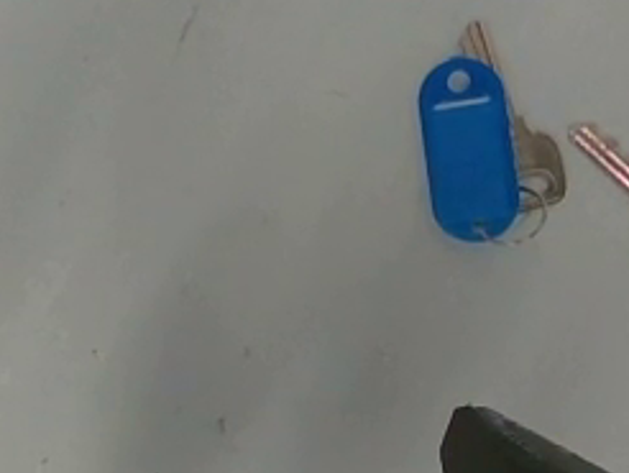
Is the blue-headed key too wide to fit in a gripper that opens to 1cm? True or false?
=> true
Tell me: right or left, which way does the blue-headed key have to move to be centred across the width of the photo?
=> left
